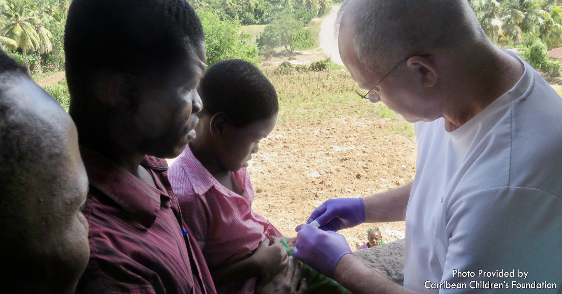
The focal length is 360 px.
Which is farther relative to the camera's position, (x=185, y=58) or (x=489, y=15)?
(x=489, y=15)

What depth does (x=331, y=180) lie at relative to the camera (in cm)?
546

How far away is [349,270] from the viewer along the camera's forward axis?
134 cm

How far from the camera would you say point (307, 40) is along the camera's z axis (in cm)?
1338

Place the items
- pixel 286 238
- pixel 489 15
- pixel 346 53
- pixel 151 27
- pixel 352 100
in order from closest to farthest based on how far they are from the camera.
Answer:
pixel 151 27 → pixel 346 53 → pixel 286 238 → pixel 352 100 → pixel 489 15

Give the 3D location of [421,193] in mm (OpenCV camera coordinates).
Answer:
(514, 171, 1329)

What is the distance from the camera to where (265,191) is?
526 cm

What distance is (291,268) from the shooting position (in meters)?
1.42

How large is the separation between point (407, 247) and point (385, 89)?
611mm

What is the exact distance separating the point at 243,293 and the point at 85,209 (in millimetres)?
745

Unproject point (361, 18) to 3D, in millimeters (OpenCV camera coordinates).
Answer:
(254, -409, 1149)

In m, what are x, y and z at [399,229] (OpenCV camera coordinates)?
(1.40, 0.98, 4.28)

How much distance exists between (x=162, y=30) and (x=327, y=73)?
10404 mm

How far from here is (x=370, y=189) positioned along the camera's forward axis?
17.3 ft

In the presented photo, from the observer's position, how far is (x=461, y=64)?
1103 millimetres

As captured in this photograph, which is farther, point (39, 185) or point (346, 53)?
point (346, 53)

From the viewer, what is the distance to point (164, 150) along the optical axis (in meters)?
0.78

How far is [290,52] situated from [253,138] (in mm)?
13777

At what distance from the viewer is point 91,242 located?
0.56m

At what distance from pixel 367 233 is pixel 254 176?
241 centimetres

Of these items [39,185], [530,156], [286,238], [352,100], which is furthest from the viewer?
[352,100]

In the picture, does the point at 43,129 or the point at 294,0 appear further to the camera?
the point at 294,0

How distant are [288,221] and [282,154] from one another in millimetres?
1942
